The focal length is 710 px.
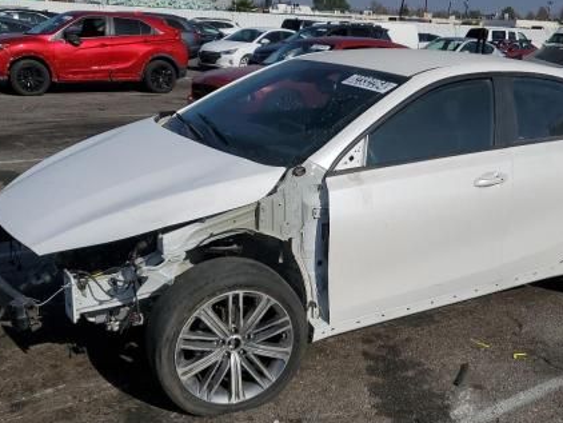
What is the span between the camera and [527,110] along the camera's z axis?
4.23 meters

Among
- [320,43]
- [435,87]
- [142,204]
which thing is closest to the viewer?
[142,204]

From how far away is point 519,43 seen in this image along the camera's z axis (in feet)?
90.1

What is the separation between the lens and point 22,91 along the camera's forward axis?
593 inches

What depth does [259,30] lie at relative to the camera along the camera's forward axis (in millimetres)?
22919

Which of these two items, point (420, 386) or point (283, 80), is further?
point (283, 80)

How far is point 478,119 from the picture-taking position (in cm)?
403

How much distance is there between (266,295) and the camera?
330 centimetres

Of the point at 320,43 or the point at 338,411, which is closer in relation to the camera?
the point at 338,411

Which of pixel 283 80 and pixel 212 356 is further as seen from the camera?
pixel 283 80

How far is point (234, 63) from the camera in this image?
824 inches

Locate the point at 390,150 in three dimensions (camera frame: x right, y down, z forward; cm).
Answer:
(57, -32, 367)

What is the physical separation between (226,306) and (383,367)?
1.08m

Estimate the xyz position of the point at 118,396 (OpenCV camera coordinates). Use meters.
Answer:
(-0.80, 0.92, 3.52)

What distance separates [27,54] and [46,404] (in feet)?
42.2

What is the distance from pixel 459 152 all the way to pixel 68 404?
2.41 m

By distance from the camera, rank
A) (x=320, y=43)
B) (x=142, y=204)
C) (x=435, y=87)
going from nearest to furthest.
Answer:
(x=142, y=204)
(x=435, y=87)
(x=320, y=43)

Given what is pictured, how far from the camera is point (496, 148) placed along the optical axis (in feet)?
13.2

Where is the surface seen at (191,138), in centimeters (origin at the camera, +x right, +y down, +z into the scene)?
(-51, -42, 412)

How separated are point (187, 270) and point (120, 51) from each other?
13843 mm

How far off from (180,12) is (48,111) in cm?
3351

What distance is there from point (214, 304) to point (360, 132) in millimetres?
1134

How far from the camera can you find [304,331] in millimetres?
3436
